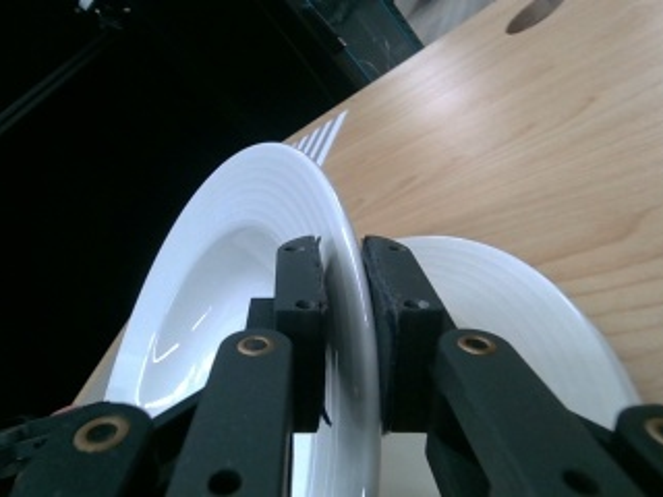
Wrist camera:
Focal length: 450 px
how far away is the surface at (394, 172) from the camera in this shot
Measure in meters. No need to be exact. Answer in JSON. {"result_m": 0.36}
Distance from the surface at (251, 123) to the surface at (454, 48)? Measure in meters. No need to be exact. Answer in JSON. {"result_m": 1.10}
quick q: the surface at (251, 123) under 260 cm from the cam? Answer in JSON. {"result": true}
